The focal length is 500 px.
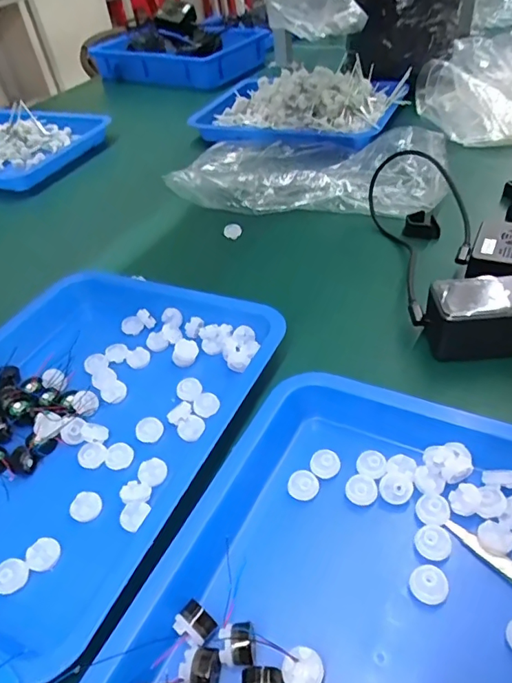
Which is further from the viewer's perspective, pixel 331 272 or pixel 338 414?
pixel 331 272

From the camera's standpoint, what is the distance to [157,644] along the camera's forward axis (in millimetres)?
266

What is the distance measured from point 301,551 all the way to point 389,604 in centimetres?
6.1

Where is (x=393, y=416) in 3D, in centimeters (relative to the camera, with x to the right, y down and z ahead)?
(10.0, 5.4, 36.1)

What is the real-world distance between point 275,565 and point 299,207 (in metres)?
0.449

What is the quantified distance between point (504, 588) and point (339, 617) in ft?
0.317

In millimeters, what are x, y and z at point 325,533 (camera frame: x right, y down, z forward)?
(46, 127, 326)

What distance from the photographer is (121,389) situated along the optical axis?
435 mm

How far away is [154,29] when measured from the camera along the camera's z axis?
1222 millimetres

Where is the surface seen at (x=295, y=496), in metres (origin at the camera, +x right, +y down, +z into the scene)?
(0.027, 0.106, 0.339)

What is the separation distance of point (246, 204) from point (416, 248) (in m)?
0.216

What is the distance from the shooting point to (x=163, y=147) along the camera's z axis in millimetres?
1321

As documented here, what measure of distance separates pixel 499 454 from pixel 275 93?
72.0cm

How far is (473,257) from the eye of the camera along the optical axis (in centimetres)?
44.7

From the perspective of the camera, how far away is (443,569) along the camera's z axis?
0.292m

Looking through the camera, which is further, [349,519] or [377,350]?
[377,350]

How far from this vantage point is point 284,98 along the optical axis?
81.0 centimetres

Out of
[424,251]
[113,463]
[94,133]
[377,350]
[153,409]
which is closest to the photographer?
[113,463]

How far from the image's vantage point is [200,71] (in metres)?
1.038

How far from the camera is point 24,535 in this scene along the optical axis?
0.349 meters

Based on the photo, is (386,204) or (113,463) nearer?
(113,463)

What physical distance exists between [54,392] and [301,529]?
9.72 inches

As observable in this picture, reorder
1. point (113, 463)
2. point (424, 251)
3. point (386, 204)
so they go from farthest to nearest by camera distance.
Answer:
1. point (386, 204)
2. point (424, 251)
3. point (113, 463)
